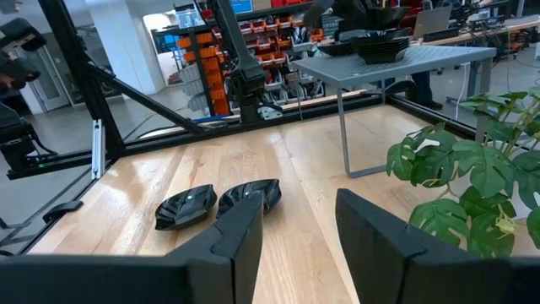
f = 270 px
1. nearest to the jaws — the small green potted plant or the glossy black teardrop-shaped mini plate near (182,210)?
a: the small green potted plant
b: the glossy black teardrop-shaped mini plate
a
